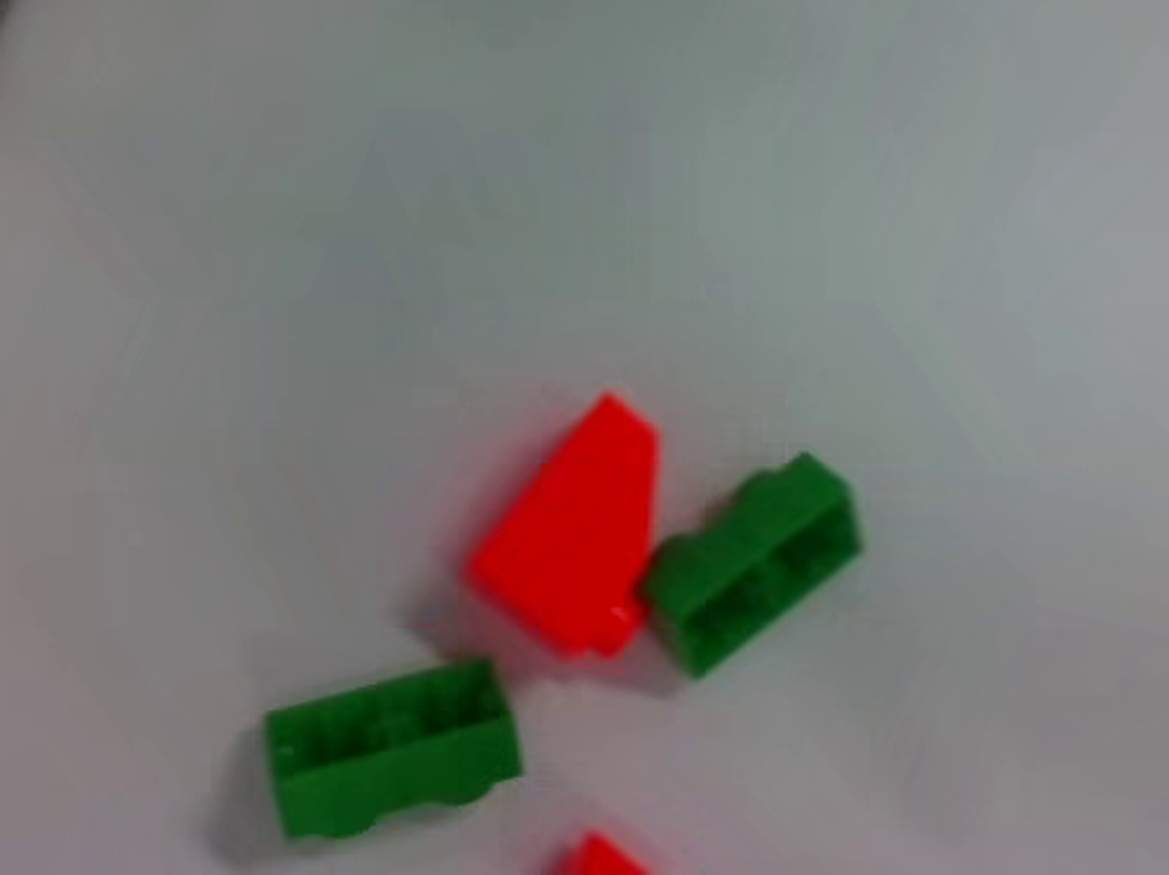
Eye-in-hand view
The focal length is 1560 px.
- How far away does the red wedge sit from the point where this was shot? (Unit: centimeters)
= 20.9
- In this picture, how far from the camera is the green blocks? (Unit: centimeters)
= 20.9
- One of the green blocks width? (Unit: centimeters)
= 1.7
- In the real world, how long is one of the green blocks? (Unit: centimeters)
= 3.2
